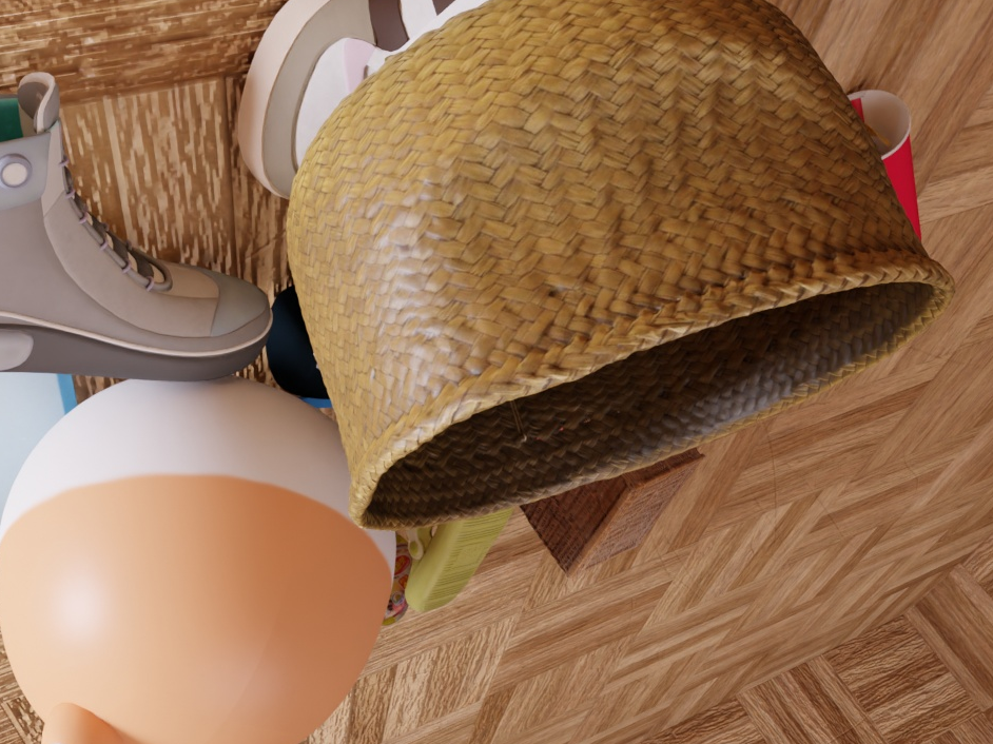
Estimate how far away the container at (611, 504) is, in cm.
106.5
